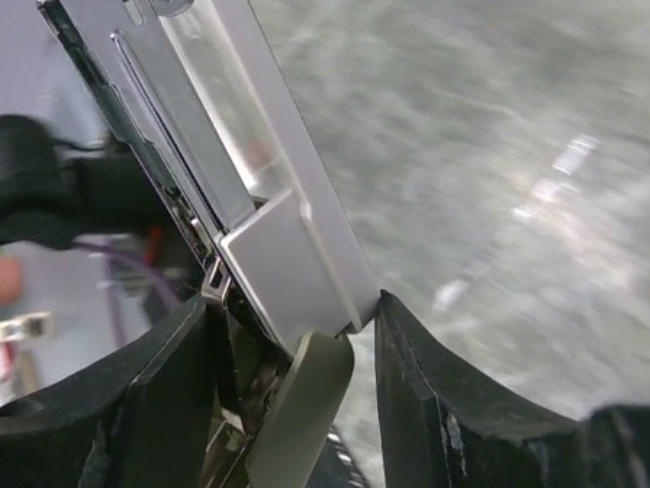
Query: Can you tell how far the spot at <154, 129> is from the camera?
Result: 104 millimeters from the camera.
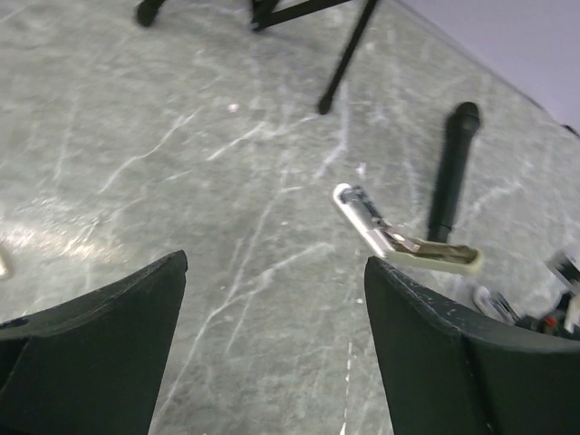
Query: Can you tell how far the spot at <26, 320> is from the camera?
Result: 78 millimeters from the camera.
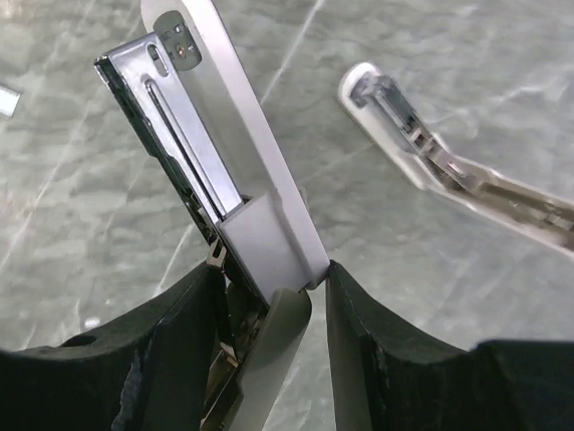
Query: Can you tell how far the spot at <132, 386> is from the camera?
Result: 68 millimeters from the camera.
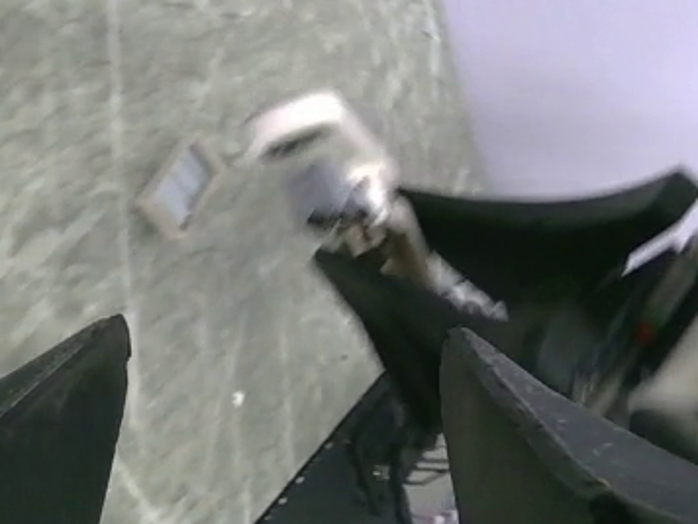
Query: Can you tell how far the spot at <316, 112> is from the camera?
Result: 205 millimeters from the camera.
